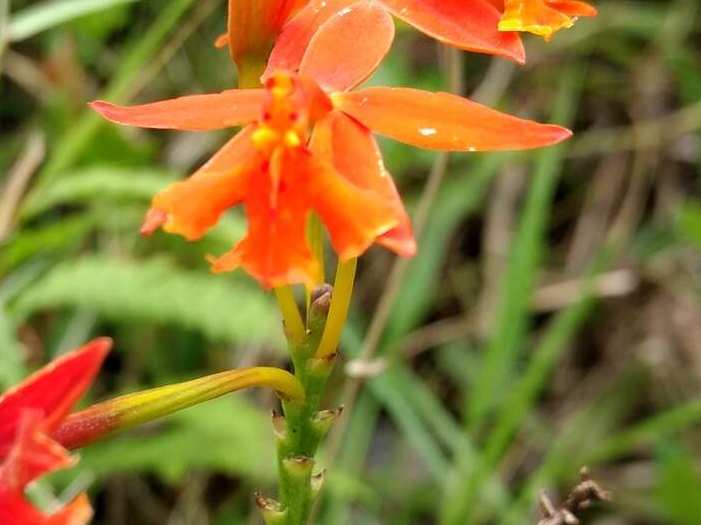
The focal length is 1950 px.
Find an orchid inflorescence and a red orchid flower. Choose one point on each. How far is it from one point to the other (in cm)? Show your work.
Orchid inflorescence: pixel (257, 176), depth ≈ 15.6 cm
Red orchid flower: pixel (315, 149), depth ≈ 15.6 cm
Difference across the image ≈ 0.5 cm
Depth difference = 15.6 − 15.6 = 0.0 cm
Total distance = √(difference across the image² + depth difference²) = √(0.5² + 0.0²) = 0.5 cm
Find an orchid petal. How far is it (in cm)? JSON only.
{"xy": [444, 120], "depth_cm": 15.9}
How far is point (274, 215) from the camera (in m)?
0.152
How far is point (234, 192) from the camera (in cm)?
15.7
